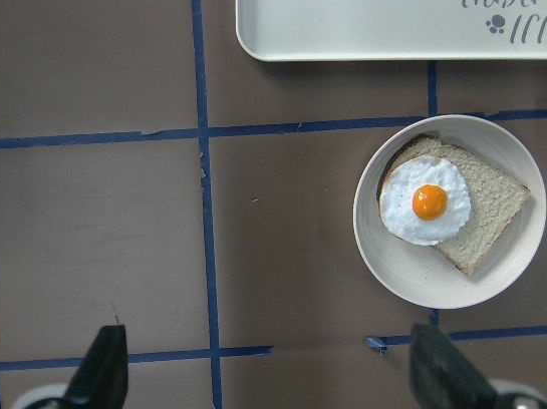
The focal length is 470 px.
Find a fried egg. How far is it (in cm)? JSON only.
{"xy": [425, 202], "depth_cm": 45.7}
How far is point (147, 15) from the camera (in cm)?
47.1
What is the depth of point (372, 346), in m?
0.507
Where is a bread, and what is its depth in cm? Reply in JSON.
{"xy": [499, 195], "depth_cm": 47.3}
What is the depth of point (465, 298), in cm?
48.4
